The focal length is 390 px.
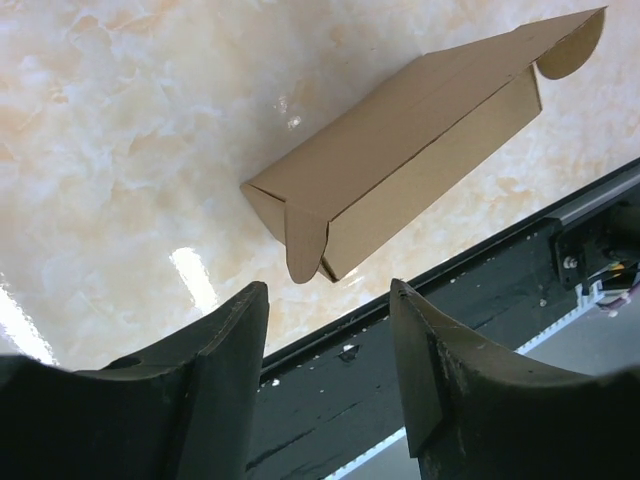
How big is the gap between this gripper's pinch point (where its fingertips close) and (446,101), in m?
0.117

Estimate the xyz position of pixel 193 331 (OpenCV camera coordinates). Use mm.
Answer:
(-32, 22, 95)

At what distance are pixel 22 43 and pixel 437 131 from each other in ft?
0.745

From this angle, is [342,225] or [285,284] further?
[285,284]

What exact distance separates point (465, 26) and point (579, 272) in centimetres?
28.9

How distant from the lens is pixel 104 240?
0.247m

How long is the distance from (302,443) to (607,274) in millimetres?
401

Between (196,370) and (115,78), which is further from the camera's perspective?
(115,78)

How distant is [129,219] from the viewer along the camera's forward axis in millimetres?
250

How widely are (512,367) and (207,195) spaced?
0.234 meters

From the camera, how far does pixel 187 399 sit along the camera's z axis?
68 mm

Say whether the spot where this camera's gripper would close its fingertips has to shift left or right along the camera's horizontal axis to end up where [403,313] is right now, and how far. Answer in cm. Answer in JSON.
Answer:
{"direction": "right", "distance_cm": 2.3}

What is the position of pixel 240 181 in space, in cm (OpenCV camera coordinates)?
(-5.9, -4.1, 27.4)

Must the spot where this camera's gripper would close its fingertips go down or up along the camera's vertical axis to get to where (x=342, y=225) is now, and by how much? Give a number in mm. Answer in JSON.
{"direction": "up", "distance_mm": 27}

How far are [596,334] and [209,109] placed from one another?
1.656ft

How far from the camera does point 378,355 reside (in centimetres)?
34.9

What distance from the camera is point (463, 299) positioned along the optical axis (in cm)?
37.8

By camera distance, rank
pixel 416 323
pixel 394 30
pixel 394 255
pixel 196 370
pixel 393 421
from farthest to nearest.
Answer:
pixel 393 421 → pixel 394 255 → pixel 394 30 → pixel 416 323 → pixel 196 370

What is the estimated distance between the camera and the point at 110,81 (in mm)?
231

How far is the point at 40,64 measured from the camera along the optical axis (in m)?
0.217

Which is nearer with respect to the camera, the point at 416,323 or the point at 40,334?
the point at 416,323

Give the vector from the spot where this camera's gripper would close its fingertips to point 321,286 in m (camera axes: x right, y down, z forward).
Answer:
(-0.004, 0.018, 0.166)

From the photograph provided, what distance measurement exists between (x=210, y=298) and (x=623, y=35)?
481mm

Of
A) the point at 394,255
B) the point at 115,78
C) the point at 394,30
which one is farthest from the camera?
the point at 394,255

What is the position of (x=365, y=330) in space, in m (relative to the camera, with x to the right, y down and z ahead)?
(0.035, 0.078, 0.340)

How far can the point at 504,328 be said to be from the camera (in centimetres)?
40.4

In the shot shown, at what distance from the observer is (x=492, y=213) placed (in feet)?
1.232
